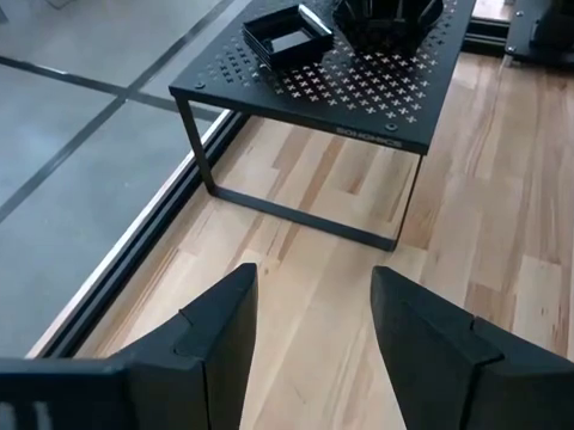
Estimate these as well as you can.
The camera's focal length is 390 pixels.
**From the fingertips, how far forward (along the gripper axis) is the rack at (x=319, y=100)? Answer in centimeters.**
23.2 cm in the pointing direction.

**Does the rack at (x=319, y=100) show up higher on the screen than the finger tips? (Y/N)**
Y.

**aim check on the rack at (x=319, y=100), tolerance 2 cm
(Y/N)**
N

